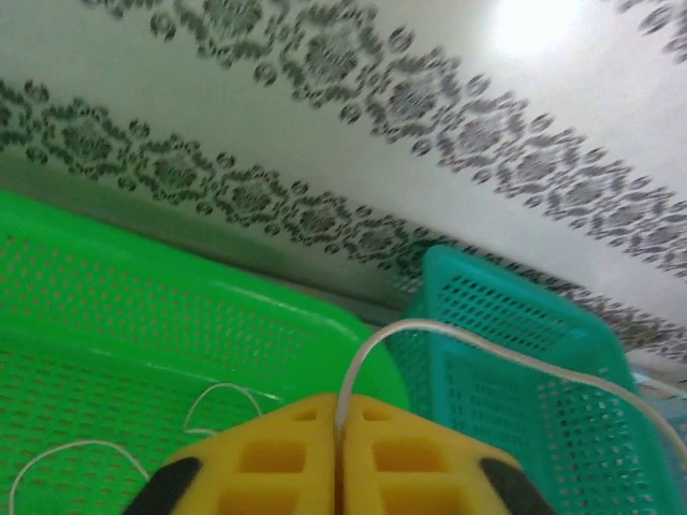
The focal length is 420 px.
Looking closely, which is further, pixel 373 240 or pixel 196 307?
pixel 373 240

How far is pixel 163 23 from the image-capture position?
22.6cm

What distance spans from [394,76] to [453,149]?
0.247ft

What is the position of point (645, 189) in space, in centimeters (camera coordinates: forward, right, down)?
(34.2, 25.4, -5.9)

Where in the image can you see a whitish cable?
(472, 341)

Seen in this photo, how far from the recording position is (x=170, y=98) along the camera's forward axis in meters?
0.264

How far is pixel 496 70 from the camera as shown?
0.835 feet

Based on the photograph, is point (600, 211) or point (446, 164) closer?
point (446, 164)

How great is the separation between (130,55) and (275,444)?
0.819 ft

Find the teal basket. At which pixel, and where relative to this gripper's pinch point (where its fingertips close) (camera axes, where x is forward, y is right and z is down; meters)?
[496, 413], offset (0.349, 0.168, 0.127)

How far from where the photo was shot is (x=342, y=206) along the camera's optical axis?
1.149 ft

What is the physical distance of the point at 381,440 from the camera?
7.1cm

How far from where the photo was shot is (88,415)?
0.860 feet

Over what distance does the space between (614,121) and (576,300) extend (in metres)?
0.263

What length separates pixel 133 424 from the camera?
271 millimetres

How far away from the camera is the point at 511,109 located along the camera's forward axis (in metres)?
0.278

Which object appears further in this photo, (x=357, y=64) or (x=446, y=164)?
(x=446, y=164)

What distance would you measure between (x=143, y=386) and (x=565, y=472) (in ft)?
1.331

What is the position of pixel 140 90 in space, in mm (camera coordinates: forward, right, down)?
(259, -121, -105)
